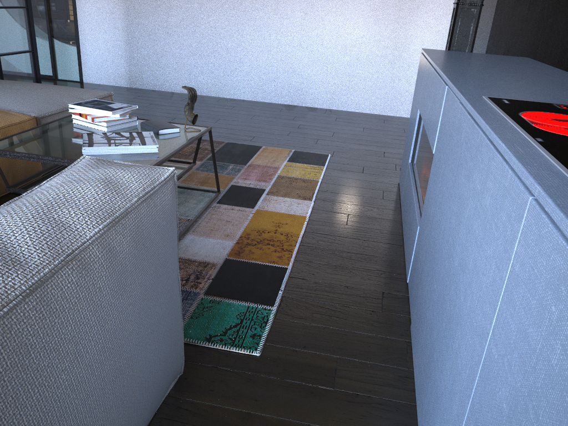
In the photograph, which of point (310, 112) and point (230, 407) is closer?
point (230, 407)

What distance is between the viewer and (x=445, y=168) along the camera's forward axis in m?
1.49

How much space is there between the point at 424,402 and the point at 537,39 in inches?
278

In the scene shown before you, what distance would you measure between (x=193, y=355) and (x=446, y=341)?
800 mm

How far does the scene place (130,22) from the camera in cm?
534

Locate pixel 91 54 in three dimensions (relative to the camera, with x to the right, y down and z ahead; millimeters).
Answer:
(-2177, -1831, 5556)

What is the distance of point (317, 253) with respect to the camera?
7.41ft

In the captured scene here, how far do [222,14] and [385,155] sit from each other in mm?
2538

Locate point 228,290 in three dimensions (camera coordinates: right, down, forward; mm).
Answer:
(-213, 289, 1902)

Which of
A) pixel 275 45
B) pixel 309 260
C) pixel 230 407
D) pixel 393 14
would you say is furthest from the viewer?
pixel 275 45

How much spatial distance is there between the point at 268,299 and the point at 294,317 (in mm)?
134

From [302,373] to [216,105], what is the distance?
3946 mm

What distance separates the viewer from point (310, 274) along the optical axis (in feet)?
6.81

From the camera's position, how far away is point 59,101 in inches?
122

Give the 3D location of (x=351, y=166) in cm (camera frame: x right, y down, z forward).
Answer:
(48, -35, 348)

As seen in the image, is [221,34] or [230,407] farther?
[221,34]

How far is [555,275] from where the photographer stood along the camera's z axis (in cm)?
60

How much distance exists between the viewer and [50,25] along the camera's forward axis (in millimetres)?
5539

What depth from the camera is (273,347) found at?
1629 mm

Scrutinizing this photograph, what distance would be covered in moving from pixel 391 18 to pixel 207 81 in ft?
6.70

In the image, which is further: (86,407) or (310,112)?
(310,112)

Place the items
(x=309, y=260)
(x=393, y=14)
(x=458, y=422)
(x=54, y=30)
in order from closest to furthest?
(x=458, y=422)
(x=309, y=260)
(x=393, y=14)
(x=54, y=30)

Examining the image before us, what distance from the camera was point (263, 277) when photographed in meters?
2.01
